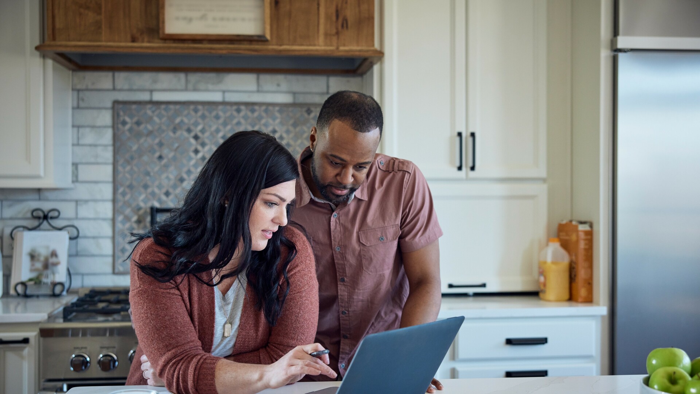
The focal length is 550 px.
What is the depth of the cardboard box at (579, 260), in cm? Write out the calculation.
Opposite edges: (575, 220), (575, 301)
Physical span ≈ 35.4 cm
Apparent span = 301 − 220 = 81 px
Depth = focal length × physical span / apparent span = 550 × 35.4 / 81 = 240.4 cm
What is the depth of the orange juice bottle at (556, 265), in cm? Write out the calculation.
Opposite edges: (554, 237), (554, 301)
Physical span ≈ 28.4 cm
Apparent span = 301 − 237 = 64 px
Depth = focal length × physical span / apparent span = 550 × 28.4 / 64 = 244.1 cm
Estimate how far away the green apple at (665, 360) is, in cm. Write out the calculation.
Opposite edges: (646, 362), (690, 360)
Physical span ≈ 8.6 cm
Apparent span = √((690 − 646)² + (362 − 360)²) = 44 px
Depth = focal length × physical span / apparent span = 550 × 8.6 / 44 = 107.5 cm
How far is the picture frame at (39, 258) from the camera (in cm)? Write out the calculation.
Opposite edges: (39, 230), (39, 294)
Physical span ≈ 30.8 cm
Apparent span = 294 − 230 = 64 px
Depth = focal length × physical span / apparent span = 550 × 30.8 / 64 = 264.7 cm
